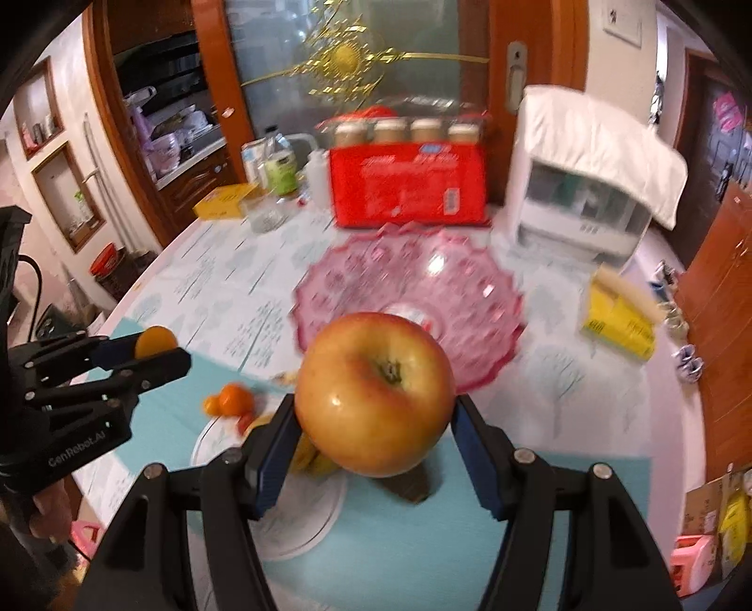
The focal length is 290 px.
The real width of the apple at pixel (374,391) is roughly 5.7 cm.
The yellow box at pixel (223,202) lies at a distance from the white appliance at pixel (591,175) of about 76.1 cm.
The nearer to the camera, of the apple at pixel (374,391) and the red package at pixel (432,183), is the apple.
The range from the camera to the yellow box at pixel (223,202) is 60.3 cm.
